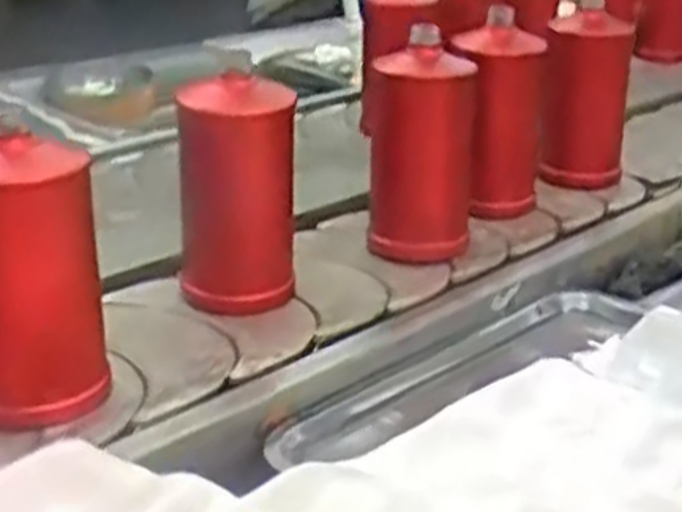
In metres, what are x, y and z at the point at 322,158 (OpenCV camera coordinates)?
(-0.020, -0.106, 1.149)

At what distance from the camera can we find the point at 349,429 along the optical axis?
2.295ft

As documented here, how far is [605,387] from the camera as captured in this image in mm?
736

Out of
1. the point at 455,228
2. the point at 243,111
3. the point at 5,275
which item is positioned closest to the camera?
the point at 5,275

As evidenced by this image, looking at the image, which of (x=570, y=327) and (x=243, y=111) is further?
(x=570, y=327)

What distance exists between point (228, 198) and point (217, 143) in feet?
0.15

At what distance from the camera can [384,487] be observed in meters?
0.59

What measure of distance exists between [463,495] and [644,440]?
0.14 m

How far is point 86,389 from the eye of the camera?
67.3 cm

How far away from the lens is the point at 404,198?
0.93m

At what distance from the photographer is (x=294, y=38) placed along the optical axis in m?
1.62

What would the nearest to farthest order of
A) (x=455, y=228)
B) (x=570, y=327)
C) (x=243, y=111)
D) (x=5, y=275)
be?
(x=5, y=275) → (x=243, y=111) → (x=570, y=327) → (x=455, y=228)

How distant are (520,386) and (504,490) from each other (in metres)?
0.15

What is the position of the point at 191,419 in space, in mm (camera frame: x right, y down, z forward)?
(-94, 103, 673)

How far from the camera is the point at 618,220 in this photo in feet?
3.29

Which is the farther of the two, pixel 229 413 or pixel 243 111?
pixel 243 111

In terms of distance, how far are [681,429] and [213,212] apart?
36.3 cm

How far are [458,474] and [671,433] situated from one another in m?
0.16

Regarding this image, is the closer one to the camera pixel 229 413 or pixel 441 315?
pixel 229 413

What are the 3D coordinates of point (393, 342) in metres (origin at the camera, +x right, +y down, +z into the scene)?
(0.038, 0.062, 0.755)

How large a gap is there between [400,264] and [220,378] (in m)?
0.25

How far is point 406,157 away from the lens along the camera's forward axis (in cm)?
90.7

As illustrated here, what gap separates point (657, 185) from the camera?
1096 mm
